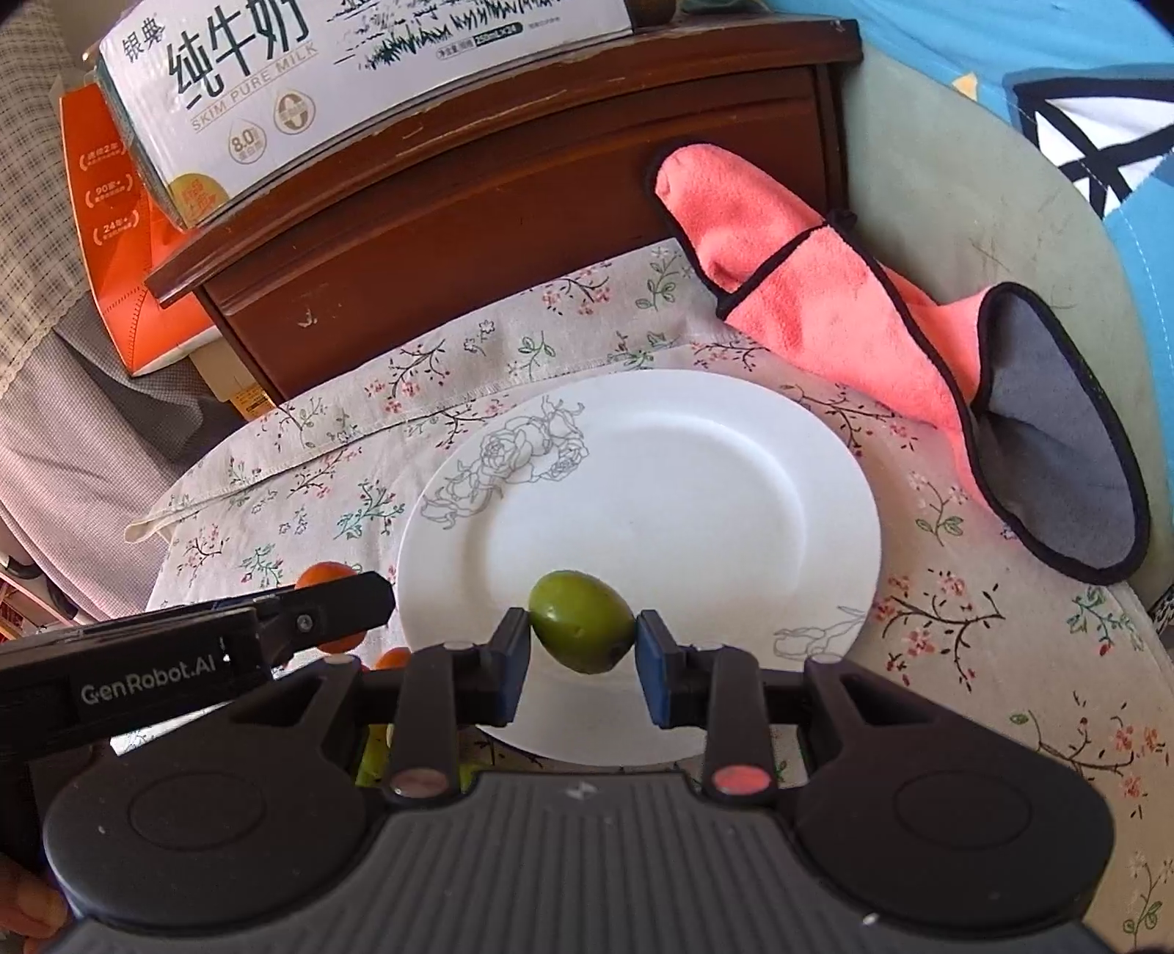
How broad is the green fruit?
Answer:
1.2 inches
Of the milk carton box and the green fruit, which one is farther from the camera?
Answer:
the milk carton box
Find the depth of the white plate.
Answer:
9.9 inches
